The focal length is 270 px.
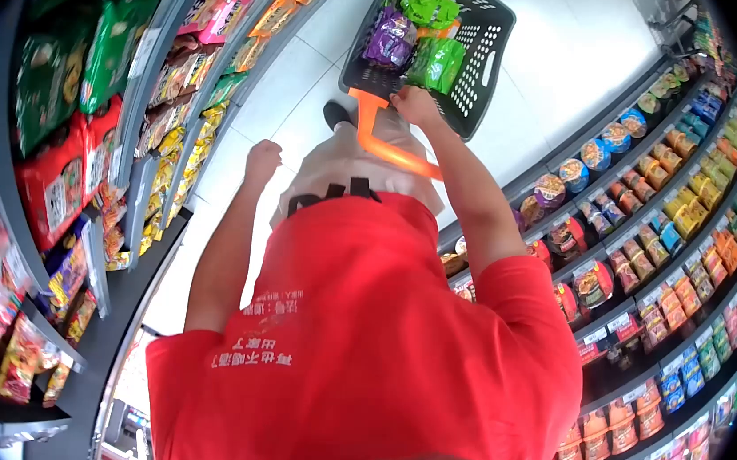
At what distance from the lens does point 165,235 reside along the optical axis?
1335 mm

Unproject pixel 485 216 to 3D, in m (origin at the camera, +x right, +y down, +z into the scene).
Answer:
(0.167, -0.019, 0.364)

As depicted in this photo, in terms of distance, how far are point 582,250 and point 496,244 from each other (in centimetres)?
107.2

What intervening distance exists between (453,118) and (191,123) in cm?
86.7

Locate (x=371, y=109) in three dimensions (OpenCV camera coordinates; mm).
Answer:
(9, -272, 574)

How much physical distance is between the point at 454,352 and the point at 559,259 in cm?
150.9

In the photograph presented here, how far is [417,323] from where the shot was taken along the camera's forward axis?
0.755ft

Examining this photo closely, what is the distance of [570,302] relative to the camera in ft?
2.851

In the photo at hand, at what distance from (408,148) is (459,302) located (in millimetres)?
415

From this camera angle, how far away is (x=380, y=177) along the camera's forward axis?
1.872ft

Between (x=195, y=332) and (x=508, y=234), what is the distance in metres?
0.413

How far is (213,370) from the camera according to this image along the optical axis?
0.195 m

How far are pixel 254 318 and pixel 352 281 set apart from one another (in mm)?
120

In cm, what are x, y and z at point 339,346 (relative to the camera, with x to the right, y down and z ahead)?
(-2.4, 9.8, 21.3)

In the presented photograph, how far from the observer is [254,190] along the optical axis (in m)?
0.460

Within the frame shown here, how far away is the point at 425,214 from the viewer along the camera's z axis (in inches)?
21.11

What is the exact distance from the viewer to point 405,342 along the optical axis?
21.2 centimetres

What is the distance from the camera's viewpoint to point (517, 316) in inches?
8.85
